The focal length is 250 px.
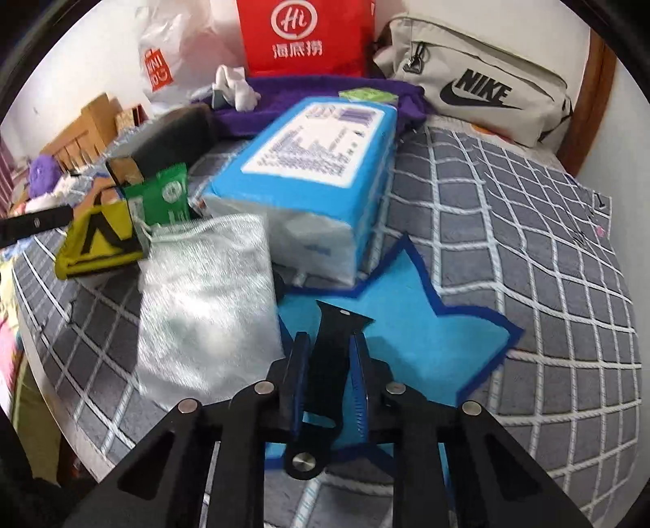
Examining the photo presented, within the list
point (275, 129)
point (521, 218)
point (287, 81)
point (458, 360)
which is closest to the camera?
point (458, 360)

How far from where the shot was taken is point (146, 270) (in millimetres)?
127

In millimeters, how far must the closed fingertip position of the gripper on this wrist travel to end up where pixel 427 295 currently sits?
64

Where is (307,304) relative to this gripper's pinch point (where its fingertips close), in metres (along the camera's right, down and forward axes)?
(-0.014, -0.021, 0.013)

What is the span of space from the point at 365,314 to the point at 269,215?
73 mm

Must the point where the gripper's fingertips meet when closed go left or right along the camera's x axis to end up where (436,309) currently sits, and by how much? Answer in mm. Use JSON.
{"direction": "right", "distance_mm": 61}

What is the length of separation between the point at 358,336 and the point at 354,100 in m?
0.20

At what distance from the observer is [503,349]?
113 millimetres

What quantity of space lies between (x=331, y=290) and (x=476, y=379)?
9.7cm

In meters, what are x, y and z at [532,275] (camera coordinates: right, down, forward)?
(0.152, -0.001, 0.143)

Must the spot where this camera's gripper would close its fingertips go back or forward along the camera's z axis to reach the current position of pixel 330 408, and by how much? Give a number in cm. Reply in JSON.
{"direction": "back", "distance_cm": 2.2}

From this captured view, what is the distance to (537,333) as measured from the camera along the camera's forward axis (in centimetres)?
12.1

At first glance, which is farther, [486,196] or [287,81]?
[287,81]

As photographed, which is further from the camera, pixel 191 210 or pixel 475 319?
pixel 191 210

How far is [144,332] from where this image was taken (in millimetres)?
115

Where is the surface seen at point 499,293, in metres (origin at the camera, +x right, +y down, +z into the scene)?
(0.103, 0.010, 0.127)

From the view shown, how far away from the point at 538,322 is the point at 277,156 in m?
0.20

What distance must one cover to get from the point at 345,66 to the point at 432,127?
196 mm

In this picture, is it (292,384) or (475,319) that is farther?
(475,319)

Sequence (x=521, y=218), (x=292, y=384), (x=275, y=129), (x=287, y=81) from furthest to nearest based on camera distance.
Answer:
(x=287, y=81) → (x=521, y=218) → (x=275, y=129) → (x=292, y=384)

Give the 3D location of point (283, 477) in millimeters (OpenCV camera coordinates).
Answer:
(-22, 95, 89)

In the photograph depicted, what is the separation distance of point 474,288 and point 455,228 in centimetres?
5.6

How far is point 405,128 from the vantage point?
0.738 ft

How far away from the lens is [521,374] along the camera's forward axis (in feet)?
0.35

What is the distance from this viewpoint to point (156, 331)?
0.12m

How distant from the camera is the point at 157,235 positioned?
0.12 meters

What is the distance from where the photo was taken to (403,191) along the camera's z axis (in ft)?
0.64
